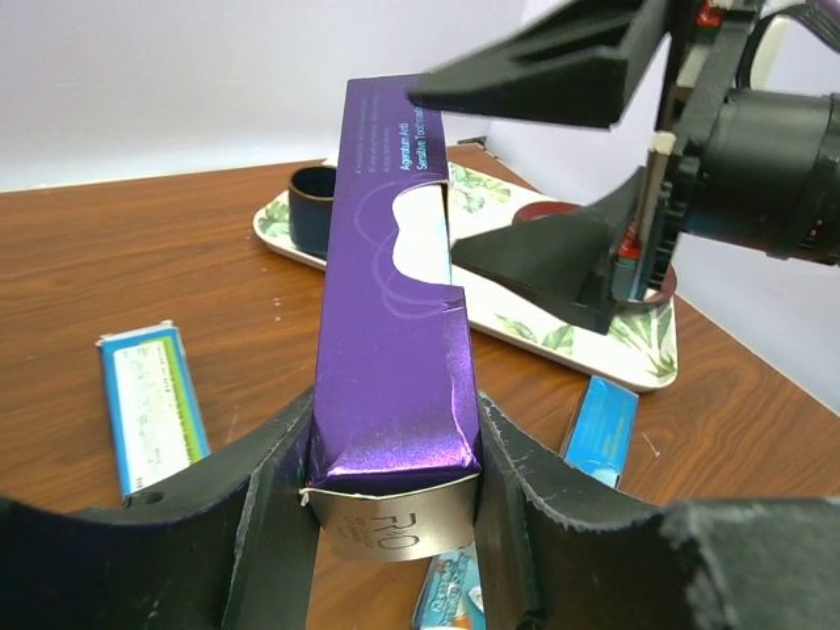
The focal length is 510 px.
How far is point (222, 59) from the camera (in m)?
0.57
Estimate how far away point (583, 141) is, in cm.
74.3
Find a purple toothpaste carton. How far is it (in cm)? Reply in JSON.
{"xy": [395, 456], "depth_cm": 11.0}
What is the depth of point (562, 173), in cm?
78.6
